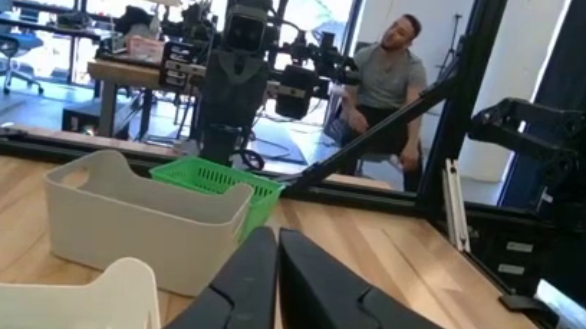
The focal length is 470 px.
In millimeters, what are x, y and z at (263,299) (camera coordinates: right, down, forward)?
(-5, 20, 70)

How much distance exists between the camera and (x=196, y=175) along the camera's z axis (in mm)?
679

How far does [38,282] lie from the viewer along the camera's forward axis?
1.309ft

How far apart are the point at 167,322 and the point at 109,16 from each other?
422.6 cm

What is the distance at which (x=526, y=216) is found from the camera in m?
0.861

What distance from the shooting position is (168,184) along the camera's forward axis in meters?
0.524

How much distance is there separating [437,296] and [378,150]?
28.9cm

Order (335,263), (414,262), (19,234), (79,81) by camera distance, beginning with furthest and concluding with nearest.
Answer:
(79,81)
(414,262)
(19,234)
(335,263)

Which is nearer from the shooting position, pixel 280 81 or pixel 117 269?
pixel 117 269

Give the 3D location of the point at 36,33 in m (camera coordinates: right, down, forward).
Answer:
(-2.349, -1.204, 4.014)

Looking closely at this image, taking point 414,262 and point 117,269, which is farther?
point 414,262

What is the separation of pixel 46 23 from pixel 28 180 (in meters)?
3.954

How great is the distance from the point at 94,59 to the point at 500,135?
179.5cm

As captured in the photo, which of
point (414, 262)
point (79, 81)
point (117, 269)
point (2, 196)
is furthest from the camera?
point (79, 81)

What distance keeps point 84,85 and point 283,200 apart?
4.035m

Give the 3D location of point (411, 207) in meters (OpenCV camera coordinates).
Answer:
(0.195, 0.072, 0.807)

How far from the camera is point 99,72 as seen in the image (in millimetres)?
1979

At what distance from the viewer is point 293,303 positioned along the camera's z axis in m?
0.089

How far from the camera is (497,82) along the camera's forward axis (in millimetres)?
4085

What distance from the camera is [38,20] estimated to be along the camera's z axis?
3.936 meters

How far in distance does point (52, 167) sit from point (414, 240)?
1.842 feet

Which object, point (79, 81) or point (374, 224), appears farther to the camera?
point (79, 81)

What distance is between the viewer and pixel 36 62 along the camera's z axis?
409.6 cm
